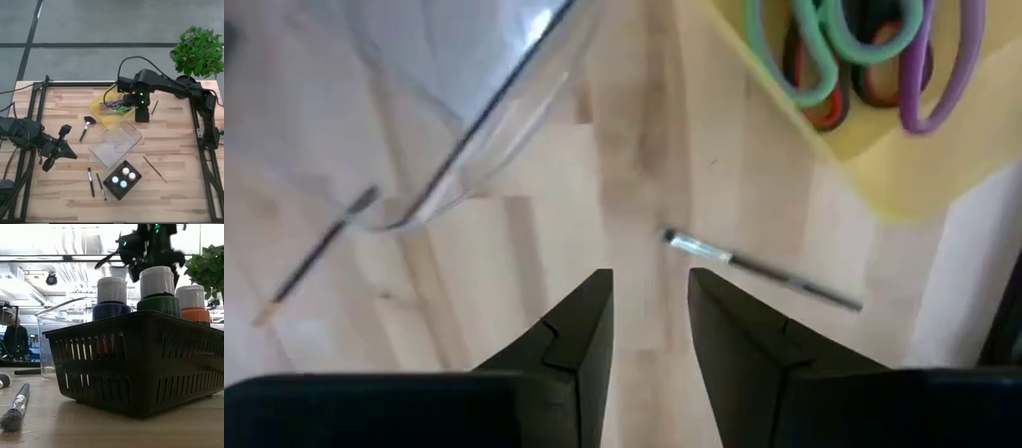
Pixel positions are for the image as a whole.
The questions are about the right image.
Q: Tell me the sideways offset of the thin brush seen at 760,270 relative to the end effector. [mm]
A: Right by 84 millimetres.
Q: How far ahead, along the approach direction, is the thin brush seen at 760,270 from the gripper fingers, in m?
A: Approx. 0.152 metres.
